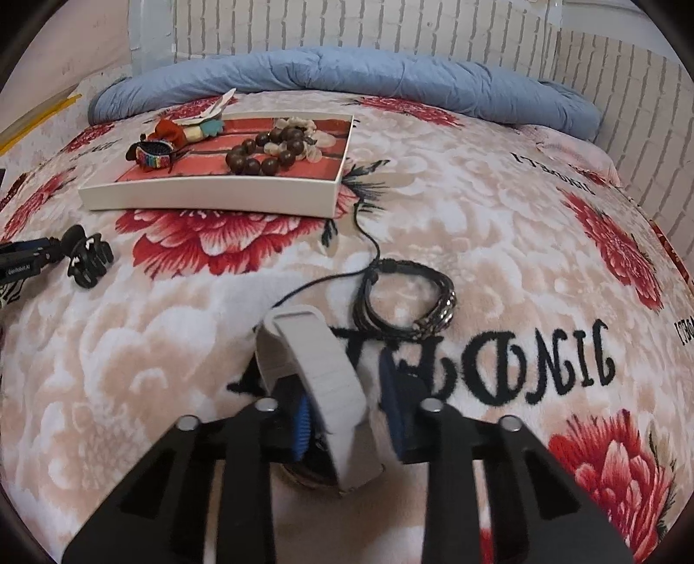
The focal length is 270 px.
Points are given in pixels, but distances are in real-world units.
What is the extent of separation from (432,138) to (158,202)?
1.309 ft

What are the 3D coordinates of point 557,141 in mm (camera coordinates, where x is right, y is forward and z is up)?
(631, 532, 431)

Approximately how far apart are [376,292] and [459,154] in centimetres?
31.0

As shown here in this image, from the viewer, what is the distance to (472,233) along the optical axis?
0.717 feet

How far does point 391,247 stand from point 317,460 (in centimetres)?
15.6

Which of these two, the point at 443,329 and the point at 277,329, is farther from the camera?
the point at 443,329

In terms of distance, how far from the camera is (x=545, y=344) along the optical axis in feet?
0.48

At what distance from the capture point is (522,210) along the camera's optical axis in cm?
26.4

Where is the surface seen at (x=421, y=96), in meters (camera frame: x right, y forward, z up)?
(0.213, 0.614, 0.546)

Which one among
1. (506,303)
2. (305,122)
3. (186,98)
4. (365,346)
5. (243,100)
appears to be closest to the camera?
(365,346)

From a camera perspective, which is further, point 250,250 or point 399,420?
point 250,250

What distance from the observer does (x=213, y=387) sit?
119 millimetres

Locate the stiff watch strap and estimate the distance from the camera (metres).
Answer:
(316, 369), 0.089 metres

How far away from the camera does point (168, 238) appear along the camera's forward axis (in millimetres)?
189

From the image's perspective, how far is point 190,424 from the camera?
6.3cm

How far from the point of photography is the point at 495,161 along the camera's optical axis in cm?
36.5

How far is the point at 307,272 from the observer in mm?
181

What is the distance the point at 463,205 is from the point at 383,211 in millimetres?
90
